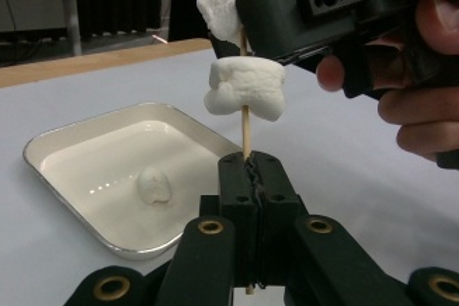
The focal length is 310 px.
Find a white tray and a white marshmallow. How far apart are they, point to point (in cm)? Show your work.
White tray: at (87, 157), depth ≈ 26.1 cm
White marshmallow: at (260, 79), depth ≈ 10.7 cm
Difference in the image plane ≈ 12.8 cm
Depth difference = 26.1 - 10.7 = 15.4 cm
Total distance = √(difference in the image plane² + depth difference²) = √(12.8² + 15.4²) = 20.0 cm
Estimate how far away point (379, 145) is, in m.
0.382
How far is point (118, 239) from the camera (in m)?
0.203
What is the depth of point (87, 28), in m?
1.914
